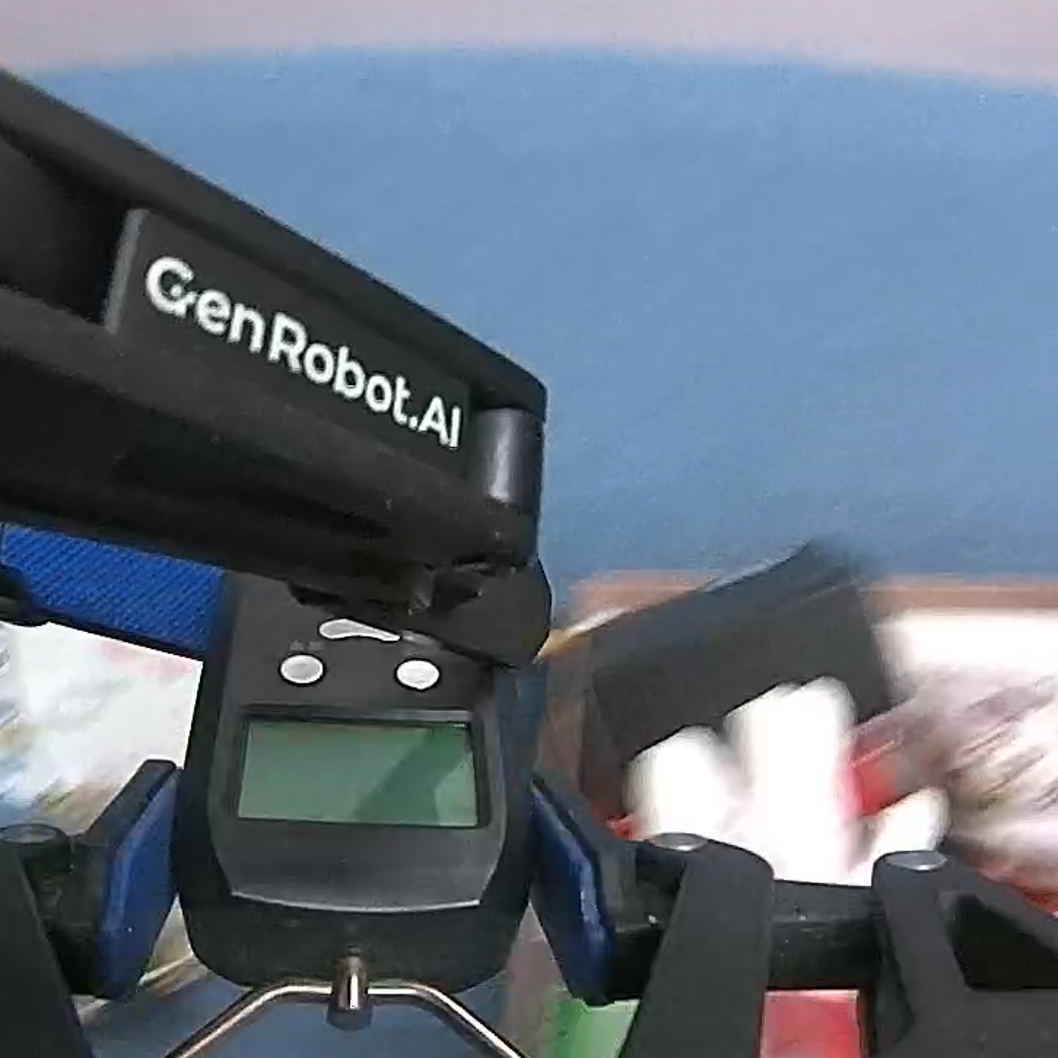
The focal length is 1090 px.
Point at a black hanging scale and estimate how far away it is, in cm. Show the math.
Location: (355, 769)
Edge pixels: (182, 779), (529, 791)
Span in the image = √((529 − 182)² + (791 − 779)²) = 347 px
Real span ≈ 4.2 cm
Distance = focal length × real span / span in the image = 1090 × 4.2 / 347 = 13.2 cm
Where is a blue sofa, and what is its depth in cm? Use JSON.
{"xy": [797, 280], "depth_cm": 41.8}
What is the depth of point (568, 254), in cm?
43.5
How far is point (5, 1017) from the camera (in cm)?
6.6
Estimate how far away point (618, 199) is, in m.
0.43
